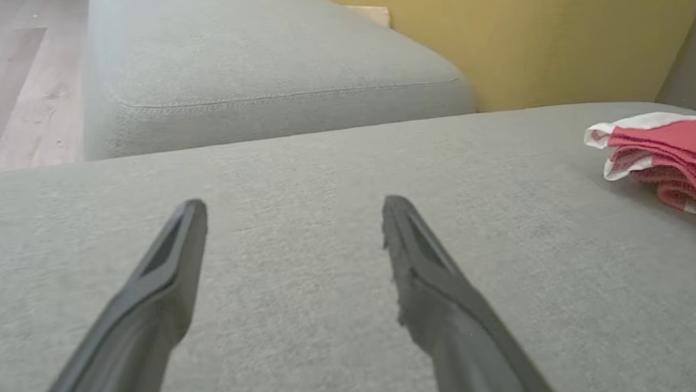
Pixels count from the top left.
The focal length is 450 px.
Estimate the true distance between pixel <193, 13> and pixel <202, 107>. In centimetres, please. Tell me briefly. Roughly 32.1 cm.
What is the depth value of pixel <23, 27> in centimetres? Tell me briefly. Around 186.3 cm.
How far apart, point to point, are pixel <23, 27> and pixel <483, 181> in centimetres? Tell me briefly. I'd say 236.4 cm.
From the camera's viewpoint, is pixel <483, 181> closer in than pixel <202, 107>? yes
